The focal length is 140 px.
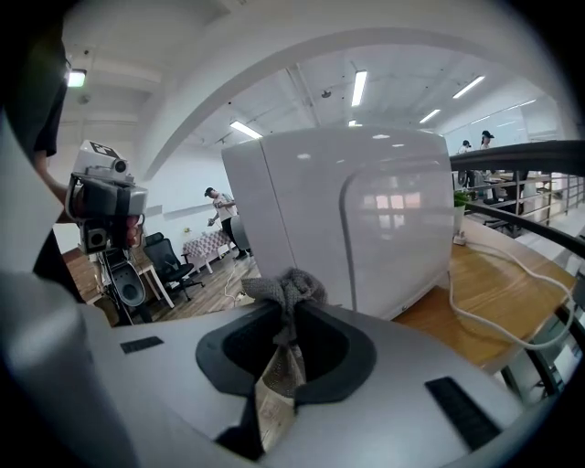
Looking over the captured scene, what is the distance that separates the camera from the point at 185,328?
0.159 feet

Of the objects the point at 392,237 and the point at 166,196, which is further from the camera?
the point at 166,196

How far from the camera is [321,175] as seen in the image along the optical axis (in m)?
0.10

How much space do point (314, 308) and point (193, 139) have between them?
170.64 inches

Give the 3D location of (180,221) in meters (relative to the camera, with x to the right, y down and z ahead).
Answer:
(-2.471, -0.222, 2.563)

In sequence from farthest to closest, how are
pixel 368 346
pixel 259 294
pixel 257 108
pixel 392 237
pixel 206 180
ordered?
pixel 206 180 > pixel 257 108 > pixel 392 237 > pixel 259 294 > pixel 368 346

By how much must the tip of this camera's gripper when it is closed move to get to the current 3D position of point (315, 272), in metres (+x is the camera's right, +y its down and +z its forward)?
(0.027, -0.019, 0.005)

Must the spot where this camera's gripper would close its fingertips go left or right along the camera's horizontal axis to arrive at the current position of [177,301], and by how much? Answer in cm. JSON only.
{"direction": "left", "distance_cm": 183.3}

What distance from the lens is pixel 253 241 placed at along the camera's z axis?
98 mm

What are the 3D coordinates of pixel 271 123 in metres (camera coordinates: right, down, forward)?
(-0.600, -3.203, 3.459)

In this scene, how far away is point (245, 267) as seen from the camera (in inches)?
101.48

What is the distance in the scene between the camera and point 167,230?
228.4 cm

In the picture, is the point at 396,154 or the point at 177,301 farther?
the point at 177,301

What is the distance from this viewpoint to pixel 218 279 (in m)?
2.27

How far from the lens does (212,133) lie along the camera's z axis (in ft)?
9.44

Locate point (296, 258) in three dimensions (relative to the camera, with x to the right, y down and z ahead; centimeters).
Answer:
(0.3, 2.1, 10.6)

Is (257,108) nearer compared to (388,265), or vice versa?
(388,265)

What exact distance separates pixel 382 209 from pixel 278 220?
0.09 metres

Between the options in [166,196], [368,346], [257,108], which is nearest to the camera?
[368,346]

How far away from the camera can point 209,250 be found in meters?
2.76

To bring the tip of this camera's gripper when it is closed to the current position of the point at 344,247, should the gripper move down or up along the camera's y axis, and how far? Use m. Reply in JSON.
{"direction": "up", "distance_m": 0.040}

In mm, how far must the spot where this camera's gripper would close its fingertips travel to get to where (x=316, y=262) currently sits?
39

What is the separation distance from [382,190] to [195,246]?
3236 mm

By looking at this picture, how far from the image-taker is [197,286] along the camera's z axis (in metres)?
2.11

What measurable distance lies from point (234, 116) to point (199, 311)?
4.03 m

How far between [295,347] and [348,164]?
0.522ft

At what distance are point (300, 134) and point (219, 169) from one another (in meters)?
4.50
